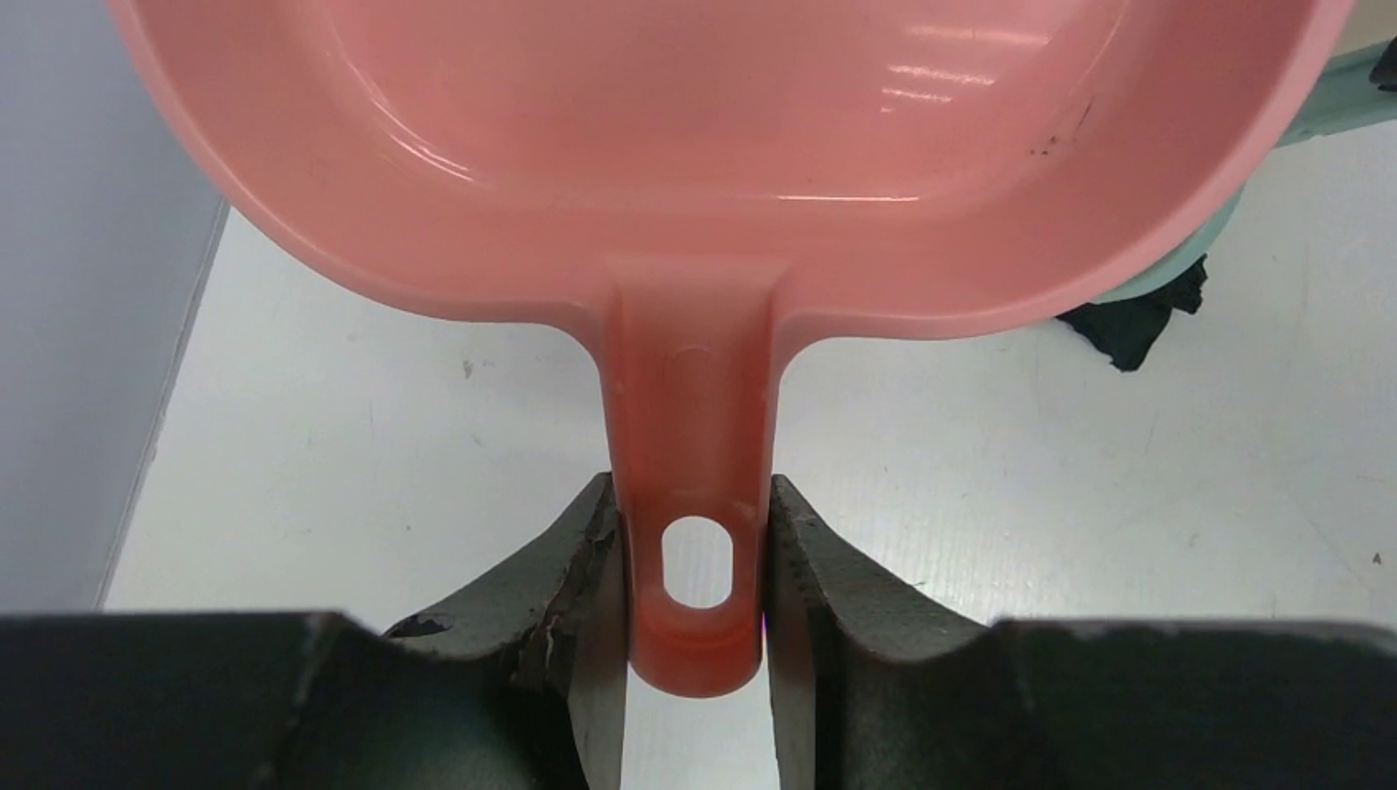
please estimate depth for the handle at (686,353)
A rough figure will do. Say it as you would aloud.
four inches

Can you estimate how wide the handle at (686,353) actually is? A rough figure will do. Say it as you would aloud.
one inch

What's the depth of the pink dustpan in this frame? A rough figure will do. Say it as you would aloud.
five inches

